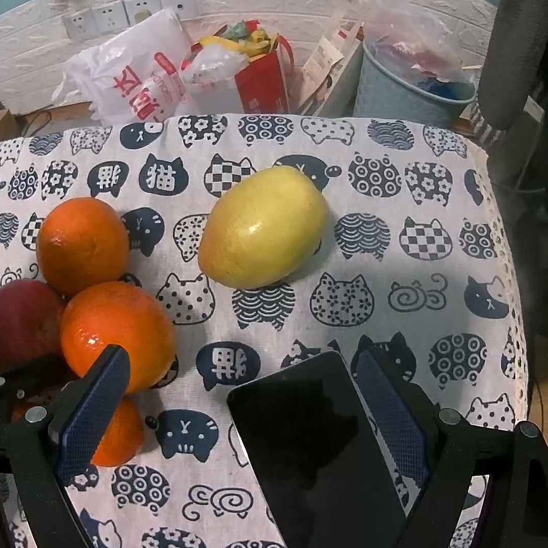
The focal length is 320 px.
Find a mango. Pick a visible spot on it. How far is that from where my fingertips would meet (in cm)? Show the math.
Where the fingertips would meet: at (245, 354), depth ~ 12.9 cm
Mango: at (265, 227), depth ~ 15.6 cm
Forward = object depth - fingertip depth = 15.6 - 12.9 = 2.7 cm
Right of the fingertips ~ 1.0 cm
Down from the fingertips ~ -5.6 cm
Straight-line distance = sqrt(forward**2 + right**2 + down**2) = sqrt(2.7**2 + 1.0**2 + (-5.6)**2) = 6.3 cm
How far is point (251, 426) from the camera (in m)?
0.167
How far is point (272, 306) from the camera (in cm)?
20.1
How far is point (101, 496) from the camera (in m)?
0.154
